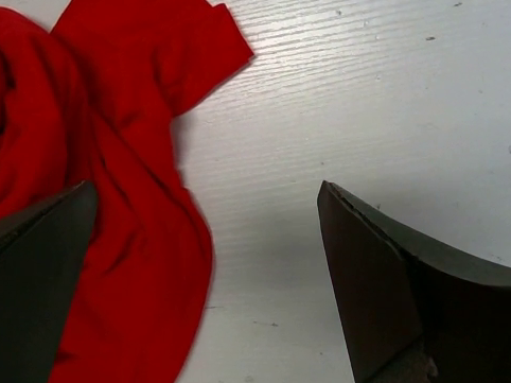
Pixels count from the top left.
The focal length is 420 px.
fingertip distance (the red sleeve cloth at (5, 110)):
16.0 cm
